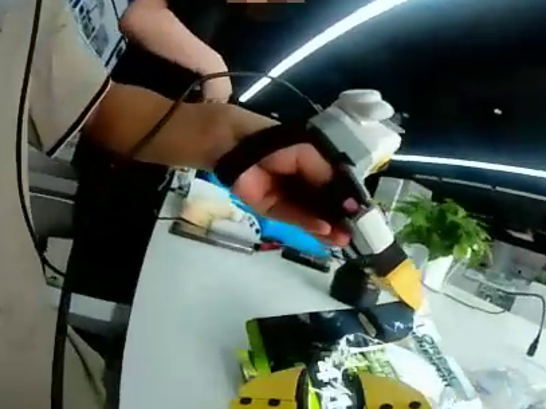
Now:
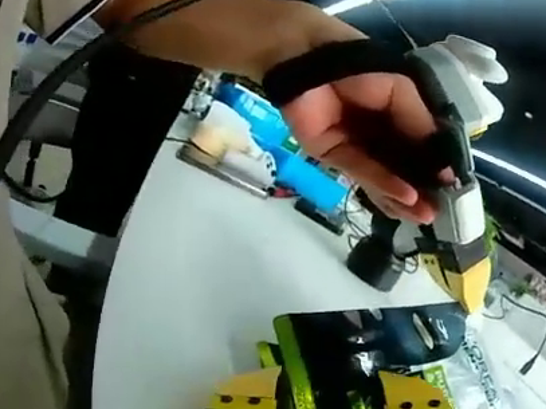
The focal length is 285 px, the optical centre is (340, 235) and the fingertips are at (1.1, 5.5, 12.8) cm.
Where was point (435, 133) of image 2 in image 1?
[334, 178]
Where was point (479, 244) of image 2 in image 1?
[394, 249]
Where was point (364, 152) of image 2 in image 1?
[290, 205]
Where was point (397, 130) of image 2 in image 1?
[308, 184]
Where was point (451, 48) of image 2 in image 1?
[341, 106]
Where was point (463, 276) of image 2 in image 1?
[388, 278]
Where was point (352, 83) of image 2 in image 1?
[270, 160]
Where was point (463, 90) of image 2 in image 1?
[351, 138]
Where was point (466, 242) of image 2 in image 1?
[379, 251]
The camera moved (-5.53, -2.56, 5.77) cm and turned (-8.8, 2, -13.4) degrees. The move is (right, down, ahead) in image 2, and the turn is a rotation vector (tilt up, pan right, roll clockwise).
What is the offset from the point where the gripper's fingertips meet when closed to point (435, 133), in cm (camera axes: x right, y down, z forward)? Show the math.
In image 1: (334, 178)
Lens distortion: too large to triangulate
Depth ≈ 14.5 cm
Right of the camera ≈ 5.2 cm
Down from the camera ≈ -5.7 cm
Offset = (right, down, depth) − fingertips = (5.2, -5.7, 14.5) − (1.1, 5.5, 12.8) = (4.1, -11.2, 1.7) cm
If I closed now, would that point be between the fingertips? no
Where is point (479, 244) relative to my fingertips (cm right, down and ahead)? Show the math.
In image 1: (394, 249)
Lens distortion: too large to triangulate
Depth ≈ 15.8 cm
Right of the camera ≈ 8.4 cm
Down from the camera ≈ 0.6 cm
Offset = (right, down, depth) − fingertips = (8.4, 0.6, 15.8) − (1.1, 5.5, 12.8) = (7.3, -4.9, 3.0) cm
If I closed now, would that point be between the fingertips? no
